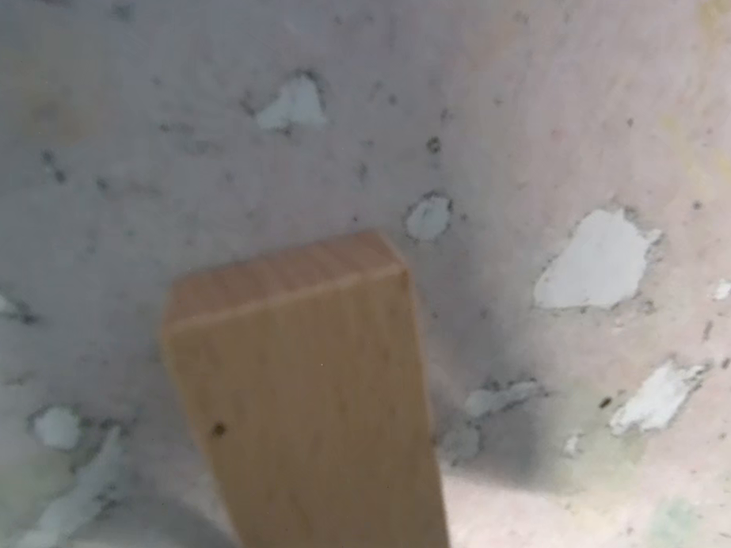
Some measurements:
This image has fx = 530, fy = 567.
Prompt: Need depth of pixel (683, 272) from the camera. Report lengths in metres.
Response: 0.089 metres.

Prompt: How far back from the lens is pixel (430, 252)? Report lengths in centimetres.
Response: 7.8 centimetres.

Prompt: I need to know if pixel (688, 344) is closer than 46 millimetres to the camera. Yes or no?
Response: No.

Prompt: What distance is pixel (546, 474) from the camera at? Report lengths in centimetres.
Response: 10.0 centimetres.

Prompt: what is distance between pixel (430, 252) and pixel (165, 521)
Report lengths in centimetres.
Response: 5.5 centimetres.

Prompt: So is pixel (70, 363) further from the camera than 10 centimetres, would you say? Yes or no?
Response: No.

